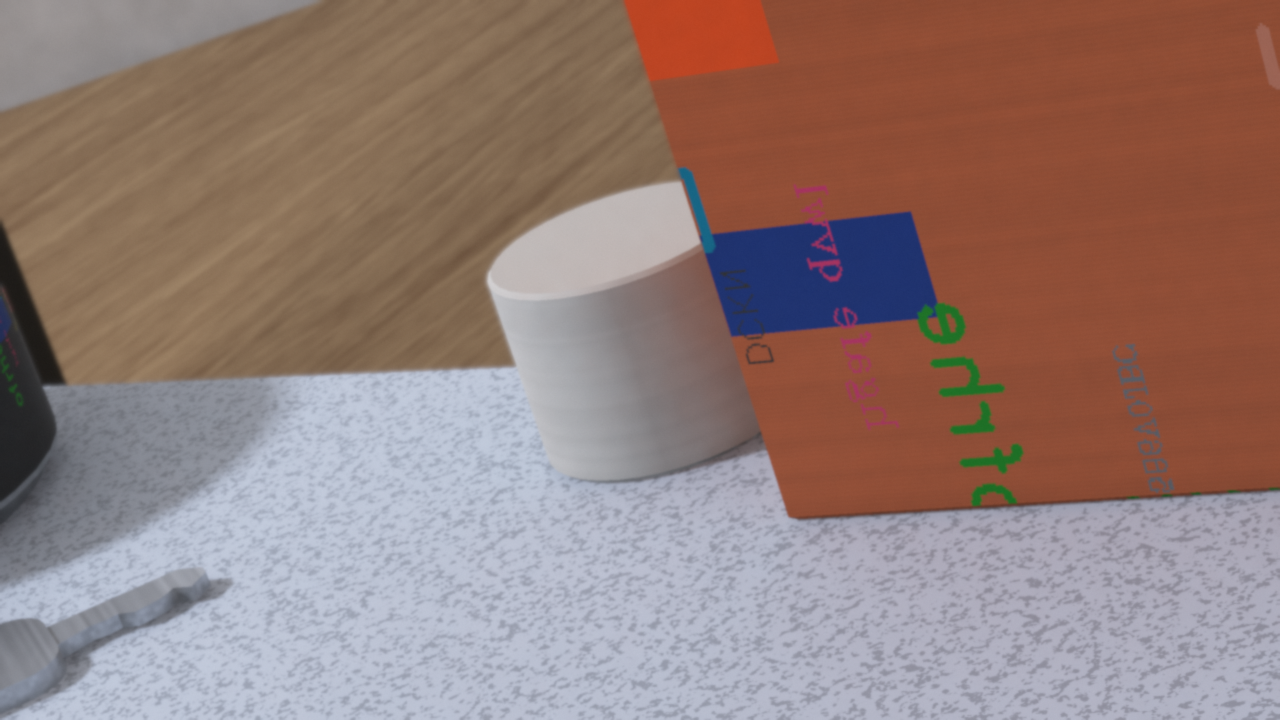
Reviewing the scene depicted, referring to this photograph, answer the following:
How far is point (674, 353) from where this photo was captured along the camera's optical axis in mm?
454

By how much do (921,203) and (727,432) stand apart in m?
0.068

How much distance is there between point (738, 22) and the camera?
0.402 m

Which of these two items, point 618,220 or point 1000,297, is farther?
point 618,220

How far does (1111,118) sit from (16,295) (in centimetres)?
171.3

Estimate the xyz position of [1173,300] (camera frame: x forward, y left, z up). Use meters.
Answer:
(0.393, -0.063, 0.007)

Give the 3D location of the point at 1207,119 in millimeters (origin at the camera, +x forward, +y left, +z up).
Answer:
(380, -65, 28)

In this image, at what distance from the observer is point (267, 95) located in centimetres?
356.5

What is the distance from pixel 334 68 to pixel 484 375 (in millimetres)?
3097

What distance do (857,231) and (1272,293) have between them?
0.052m

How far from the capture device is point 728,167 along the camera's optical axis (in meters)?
0.412

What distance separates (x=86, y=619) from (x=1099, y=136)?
0.551ft

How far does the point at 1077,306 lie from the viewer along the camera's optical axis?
1.310 ft

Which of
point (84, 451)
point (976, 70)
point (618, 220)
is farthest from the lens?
point (84, 451)

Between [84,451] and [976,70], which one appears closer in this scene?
[976,70]

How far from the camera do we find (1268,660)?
0.363m

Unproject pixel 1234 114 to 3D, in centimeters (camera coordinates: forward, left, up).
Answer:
(37.8, -6.8, 2.8)

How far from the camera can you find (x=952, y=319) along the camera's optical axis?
16.07 inches

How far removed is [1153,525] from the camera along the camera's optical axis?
401mm

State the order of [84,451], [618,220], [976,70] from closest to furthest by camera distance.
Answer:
[976,70]
[618,220]
[84,451]

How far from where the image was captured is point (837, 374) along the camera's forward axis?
16.52 inches

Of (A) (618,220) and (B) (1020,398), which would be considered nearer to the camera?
(B) (1020,398)

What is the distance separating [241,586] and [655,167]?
2460 mm
